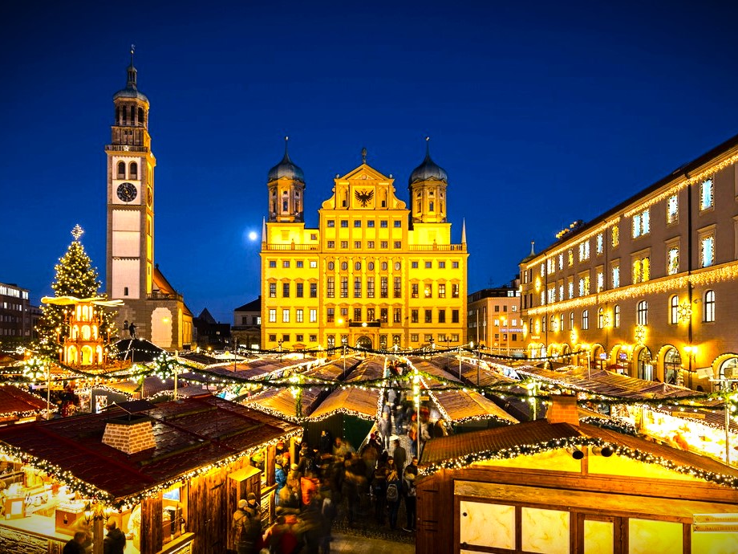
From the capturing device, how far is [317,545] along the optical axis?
395 inches

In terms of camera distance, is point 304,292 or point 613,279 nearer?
point 613,279

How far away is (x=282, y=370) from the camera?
2578 centimetres

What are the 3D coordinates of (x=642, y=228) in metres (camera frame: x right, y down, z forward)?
(17.26, -3.06, 33.36)

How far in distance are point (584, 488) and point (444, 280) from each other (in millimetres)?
60448

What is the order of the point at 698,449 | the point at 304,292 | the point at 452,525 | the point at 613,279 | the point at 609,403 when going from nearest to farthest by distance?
1. the point at 452,525
2. the point at 609,403
3. the point at 698,449
4. the point at 613,279
5. the point at 304,292

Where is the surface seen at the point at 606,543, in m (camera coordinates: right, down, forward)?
(3.43, 3.85, 7.66)

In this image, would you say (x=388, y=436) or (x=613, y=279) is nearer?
(x=388, y=436)

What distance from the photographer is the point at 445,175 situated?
7302 centimetres

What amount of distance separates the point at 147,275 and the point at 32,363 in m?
43.9

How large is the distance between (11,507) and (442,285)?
59399mm

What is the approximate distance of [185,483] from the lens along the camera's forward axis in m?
9.29

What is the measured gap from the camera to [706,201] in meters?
26.4

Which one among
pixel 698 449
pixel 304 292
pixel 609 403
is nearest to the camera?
pixel 609 403

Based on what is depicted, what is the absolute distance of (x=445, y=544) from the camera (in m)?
8.32

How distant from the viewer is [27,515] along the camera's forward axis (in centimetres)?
1052

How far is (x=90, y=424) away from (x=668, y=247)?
30.1m

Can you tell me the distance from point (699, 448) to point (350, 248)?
54289 mm

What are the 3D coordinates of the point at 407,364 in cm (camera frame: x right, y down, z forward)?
(276, 629, 3878)

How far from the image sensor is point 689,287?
90.5 feet

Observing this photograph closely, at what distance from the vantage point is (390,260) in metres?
67.3

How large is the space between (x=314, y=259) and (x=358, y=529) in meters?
55.9

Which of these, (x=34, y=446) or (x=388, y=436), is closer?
(x=34, y=446)
